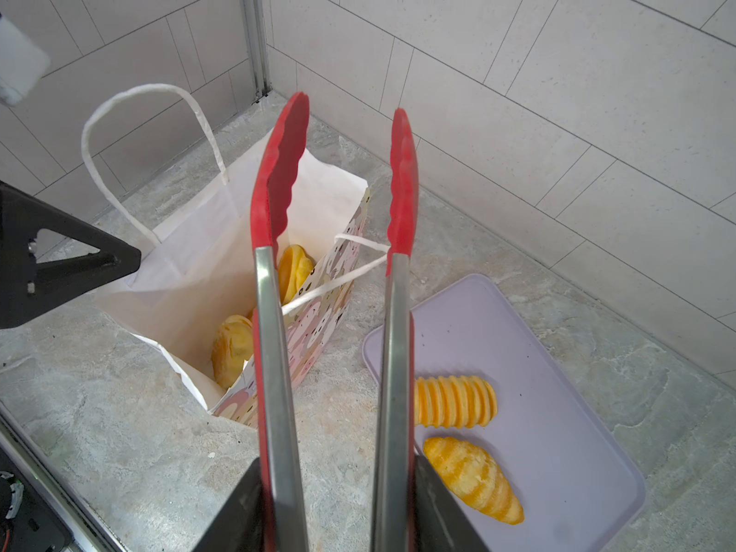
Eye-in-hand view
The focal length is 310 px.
> How far is the lilac tray seen at (558, 382) located from the paper bag seen at (194, 253)? I need it in cm. Digits only.
55.1
> What distance separates the lilac tray seen at (558, 382) from the camera? I need it in cm. Digits only.
51.7
> Which has the larger depth value, the paper bag seen at (194, 253) or the spot at pixel (518, 490)?
spot at pixel (518, 490)
> Distance of the spot at pixel (436, 145) from the lens? I need it in cm. Digits only.
61.3
